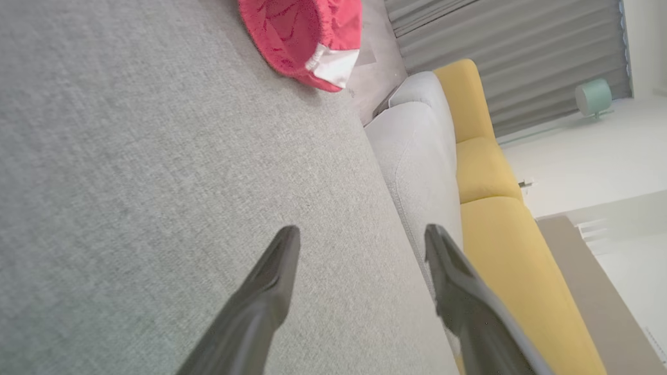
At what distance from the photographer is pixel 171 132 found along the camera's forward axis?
151 millimetres

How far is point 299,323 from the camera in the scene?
0.183 meters

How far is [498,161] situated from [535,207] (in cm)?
38.0

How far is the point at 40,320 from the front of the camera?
9.6 centimetres

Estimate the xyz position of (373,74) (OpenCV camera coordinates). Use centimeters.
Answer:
(26.3, -73.9, 208.9)

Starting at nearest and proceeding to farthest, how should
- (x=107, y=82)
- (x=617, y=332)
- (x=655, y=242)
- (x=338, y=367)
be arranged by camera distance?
(x=107, y=82)
(x=338, y=367)
(x=617, y=332)
(x=655, y=242)

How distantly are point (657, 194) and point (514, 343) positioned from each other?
2.323 meters

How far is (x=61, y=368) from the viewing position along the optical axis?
9.7cm

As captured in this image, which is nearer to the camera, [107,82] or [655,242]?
[107,82]

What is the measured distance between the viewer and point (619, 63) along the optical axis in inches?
115.69

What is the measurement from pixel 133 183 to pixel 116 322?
5.3cm

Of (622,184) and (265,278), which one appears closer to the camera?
(265,278)

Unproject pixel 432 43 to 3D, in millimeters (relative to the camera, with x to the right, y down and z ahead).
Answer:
(1064, -1541, 3366)

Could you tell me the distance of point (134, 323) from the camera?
0.382 ft

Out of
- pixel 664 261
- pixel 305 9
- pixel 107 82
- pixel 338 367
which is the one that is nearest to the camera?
pixel 107 82

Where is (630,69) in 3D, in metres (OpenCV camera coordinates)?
(2.954, -1.198, 2.866)

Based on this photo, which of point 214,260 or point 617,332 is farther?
point 617,332

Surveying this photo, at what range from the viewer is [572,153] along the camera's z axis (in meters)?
2.397

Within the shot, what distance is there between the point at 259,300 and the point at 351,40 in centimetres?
24.1

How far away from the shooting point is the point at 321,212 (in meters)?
0.237

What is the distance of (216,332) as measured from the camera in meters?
0.068

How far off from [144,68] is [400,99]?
5.675 feet

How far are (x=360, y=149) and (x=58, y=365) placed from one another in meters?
0.310
